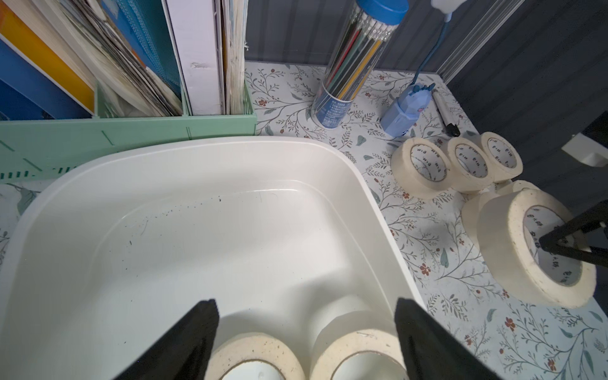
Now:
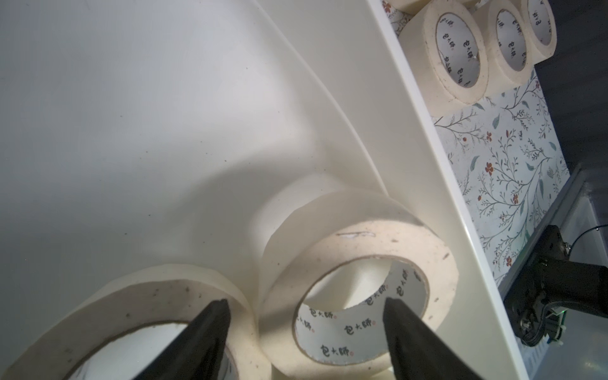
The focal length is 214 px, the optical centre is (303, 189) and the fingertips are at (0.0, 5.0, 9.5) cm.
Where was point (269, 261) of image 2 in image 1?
[320, 341]
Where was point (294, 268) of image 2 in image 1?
[333, 347]
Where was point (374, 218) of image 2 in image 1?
[376, 328]
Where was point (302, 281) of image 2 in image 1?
[337, 356]
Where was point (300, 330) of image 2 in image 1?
out of view
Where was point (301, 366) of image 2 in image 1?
out of view
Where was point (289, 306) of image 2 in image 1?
[328, 371]
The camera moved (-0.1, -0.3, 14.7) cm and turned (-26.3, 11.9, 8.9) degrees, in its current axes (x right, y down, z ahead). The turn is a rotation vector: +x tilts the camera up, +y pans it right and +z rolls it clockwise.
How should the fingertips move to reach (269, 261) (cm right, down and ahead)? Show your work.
Match in image 1: (320, 341)
Lens distortion: small, but non-square pixels can throw off triangulation
Depth ≈ 11.2 cm
Right of the camera ≈ -1.8 cm
Down from the camera ≈ 3.6 cm
From the fingertips = (right, down, depth) - fingertips = (-1.8, 3.6, 11.2) - (0.0, 5.0, 9.5) = (-1.8, -1.4, 1.7) cm
Between the fingers? no
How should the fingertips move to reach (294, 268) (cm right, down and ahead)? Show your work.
Match in image 1: (333, 347)
Lens distortion: small, but non-square pixels can throw off triangulation
Depth ≈ 9.7 cm
Right of the camera ≈ -0.4 cm
Down from the camera ≈ 3.4 cm
From the fingertips = (right, down, depth) - fingertips = (-0.4, 3.4, 9.7) - (0.0, 5.0, 9.5) = (-0.4, -1.6, 0.2) cm
Between the fingers? maybe
